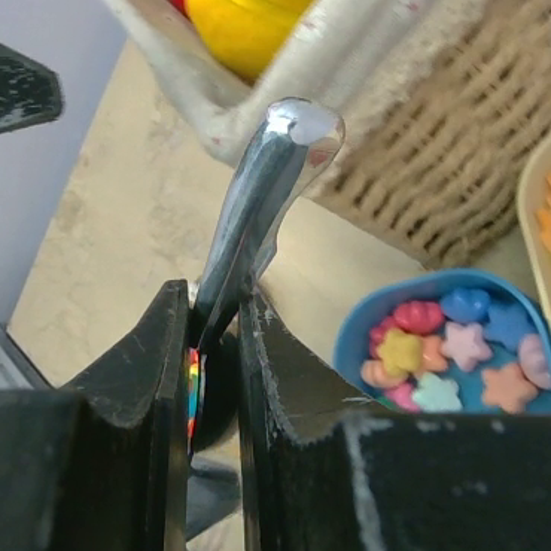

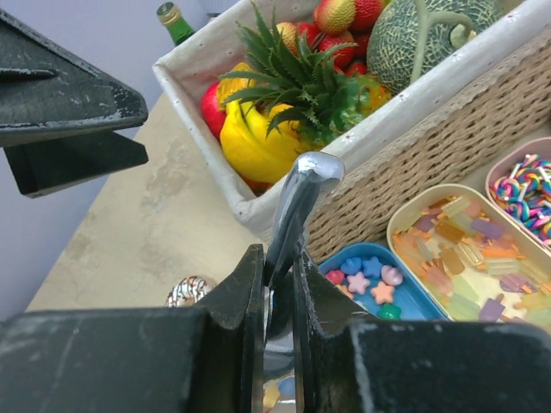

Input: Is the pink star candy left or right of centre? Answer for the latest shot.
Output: right
